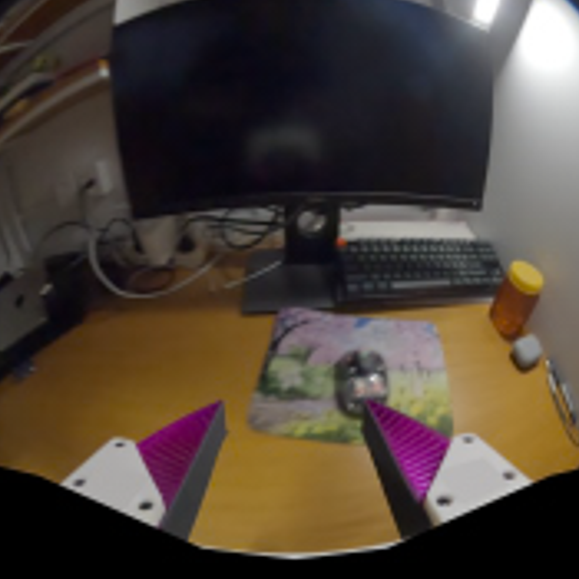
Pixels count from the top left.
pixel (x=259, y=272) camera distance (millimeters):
552
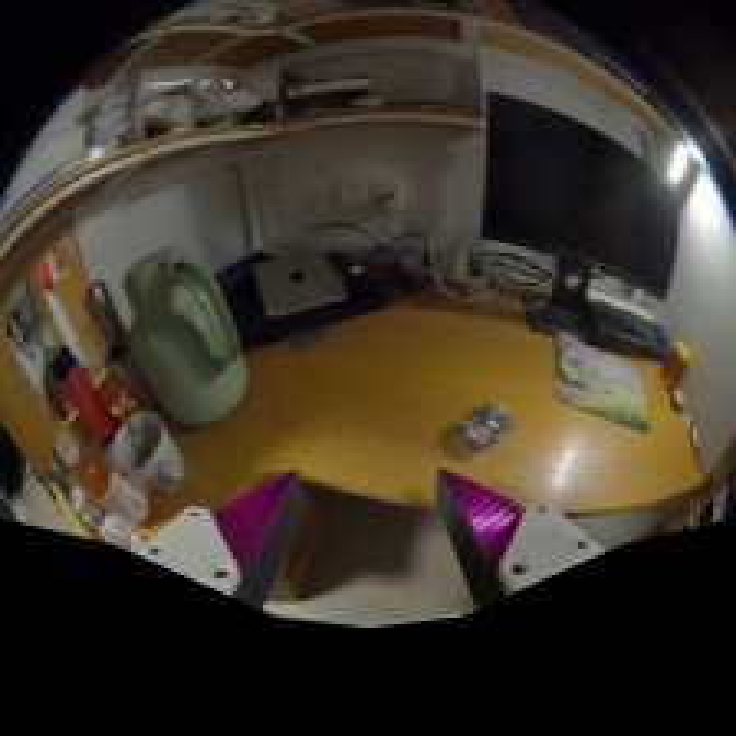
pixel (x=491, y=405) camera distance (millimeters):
395
